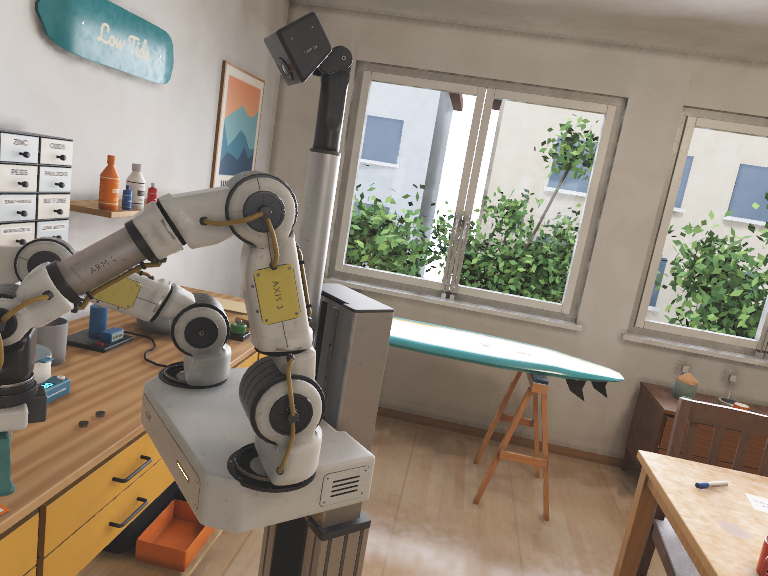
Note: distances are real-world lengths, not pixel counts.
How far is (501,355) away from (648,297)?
122.0cm

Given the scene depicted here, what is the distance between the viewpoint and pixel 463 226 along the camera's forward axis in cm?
354.7

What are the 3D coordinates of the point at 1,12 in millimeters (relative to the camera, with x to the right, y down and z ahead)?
(-1011, -728, 1511)

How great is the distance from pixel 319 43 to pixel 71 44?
125.5cm

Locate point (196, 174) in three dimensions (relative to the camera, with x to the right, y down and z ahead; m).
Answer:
(-0.892, -0.540, 2.720)

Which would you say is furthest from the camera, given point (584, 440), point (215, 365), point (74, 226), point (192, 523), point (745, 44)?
point (584, 440)

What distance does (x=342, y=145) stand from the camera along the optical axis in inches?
139.82

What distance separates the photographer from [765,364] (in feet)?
10.92

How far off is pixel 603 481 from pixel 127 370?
9.271ft

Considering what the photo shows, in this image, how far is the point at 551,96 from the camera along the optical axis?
3.36 meters

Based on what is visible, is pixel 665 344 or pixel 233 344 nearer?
pixel 233 344

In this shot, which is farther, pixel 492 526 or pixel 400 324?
pixel 400 324

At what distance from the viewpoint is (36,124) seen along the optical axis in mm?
1699

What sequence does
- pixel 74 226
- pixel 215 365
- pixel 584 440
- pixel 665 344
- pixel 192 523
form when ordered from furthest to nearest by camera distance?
pixel 584 440 > pixel 665 344 > pixel 192 523 > pixel 74 226 > pixel 215 365

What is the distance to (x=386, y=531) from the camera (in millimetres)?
2565

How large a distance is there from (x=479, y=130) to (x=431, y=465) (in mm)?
1987

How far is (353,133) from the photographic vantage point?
3.58m

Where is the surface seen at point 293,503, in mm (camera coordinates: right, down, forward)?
(-132, 315, 835)

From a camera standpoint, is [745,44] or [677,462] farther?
[745,44]

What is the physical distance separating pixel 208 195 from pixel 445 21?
306.0cm

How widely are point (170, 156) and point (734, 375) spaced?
130.74 inches

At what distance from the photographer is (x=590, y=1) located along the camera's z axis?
2628 millimetres

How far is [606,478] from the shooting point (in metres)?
3.43
